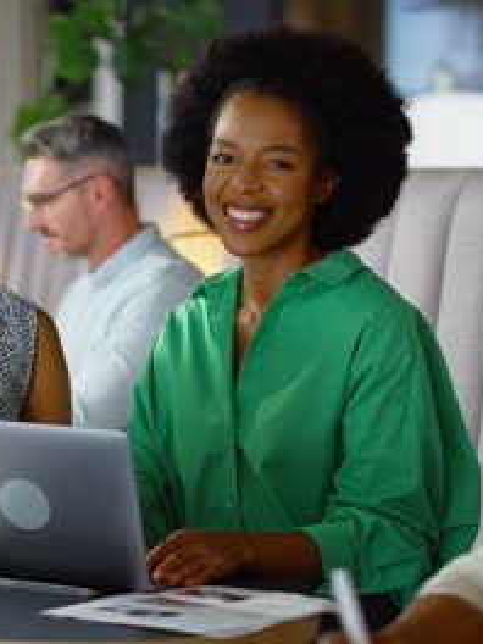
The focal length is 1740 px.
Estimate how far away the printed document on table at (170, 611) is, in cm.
169.0
